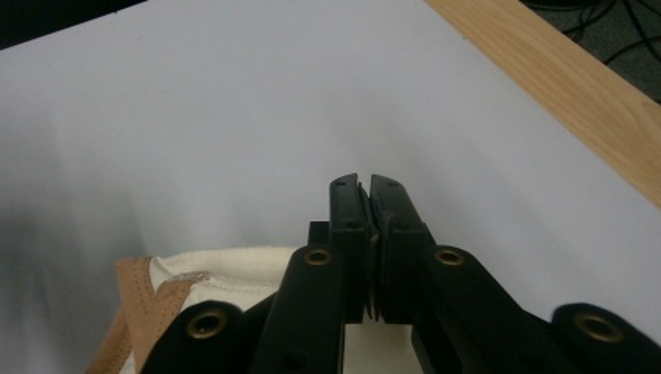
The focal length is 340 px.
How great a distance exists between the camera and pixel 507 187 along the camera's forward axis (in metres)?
0.217

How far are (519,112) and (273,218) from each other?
7.54 inches

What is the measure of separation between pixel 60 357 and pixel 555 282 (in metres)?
0.274

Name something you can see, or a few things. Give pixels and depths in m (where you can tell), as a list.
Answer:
- wooden strip [576,100]: 0.275 m
- cream cloth [226,273]

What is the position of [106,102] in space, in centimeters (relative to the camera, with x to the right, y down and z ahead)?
(-17.4, -6.6, 26.2)

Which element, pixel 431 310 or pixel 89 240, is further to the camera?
pixel 89 240

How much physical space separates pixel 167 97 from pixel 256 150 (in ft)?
0.297

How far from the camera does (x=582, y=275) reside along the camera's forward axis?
19.0 cm

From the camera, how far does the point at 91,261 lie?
0.205 metres

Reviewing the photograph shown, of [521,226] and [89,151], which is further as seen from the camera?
[89,151]

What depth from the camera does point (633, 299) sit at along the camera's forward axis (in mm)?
184

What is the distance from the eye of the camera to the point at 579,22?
47.66 inches

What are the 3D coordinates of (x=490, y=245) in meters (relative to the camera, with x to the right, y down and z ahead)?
(0.095, 0.035, 0.200)

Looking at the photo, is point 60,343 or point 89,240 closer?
point 60,343

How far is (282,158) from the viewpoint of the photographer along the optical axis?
23.3 centimetres

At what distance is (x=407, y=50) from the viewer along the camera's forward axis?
27.5 centimetres

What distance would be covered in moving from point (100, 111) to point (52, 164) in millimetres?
51

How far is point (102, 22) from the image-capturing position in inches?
12.03
